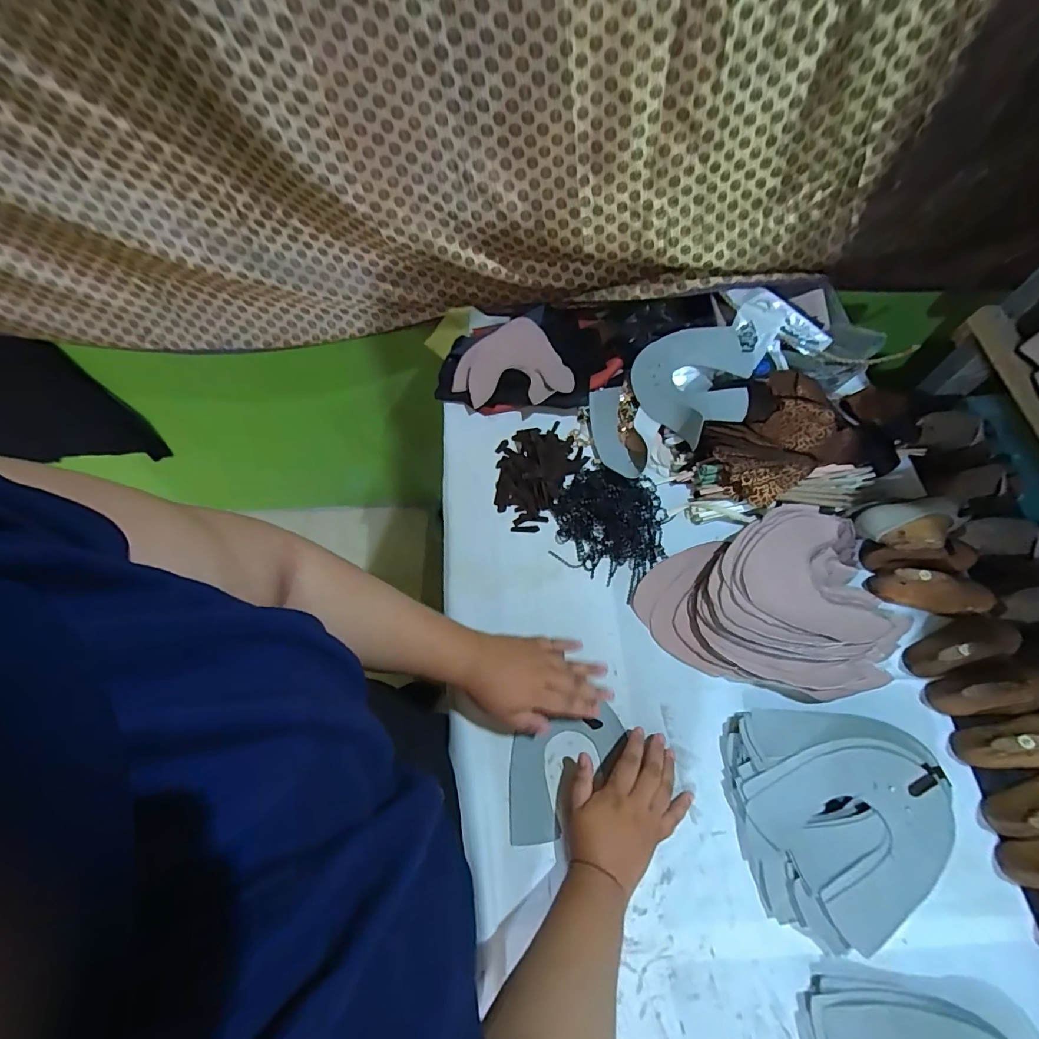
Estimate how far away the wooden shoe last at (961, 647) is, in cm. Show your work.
Opposite edges: (903, 663), (1018, 628)
True size ~ 14.2 cm
Apparent size = sqrt((1018 - 903)**2 + (663 - 628)**2) = 120 px
Focal length ~ 460 px
Distance = focal length * true size / apparent size = 460 * 14.2 / 120 = 54.4 cm
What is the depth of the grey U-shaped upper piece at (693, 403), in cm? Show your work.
Opposite edges: (630, 371), (752, 371)
True size ~ 18.7 cm
Apparent size = 752 - 630 = 122 px
Distance = focal length * true size / apparent size = 460 * 18.7 / 122 = 70.5 cm
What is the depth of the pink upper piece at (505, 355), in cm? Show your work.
Opposite edges: (452, 380), (575, 379)
True size ~ 19.9 cm
Apparent size = sqrt((575 - 452)**2 + (380 - 379)**2) = 123 px
Distance = focal length * true size / apparent size = 460 * 19.9 / 123 = 74.4 cm
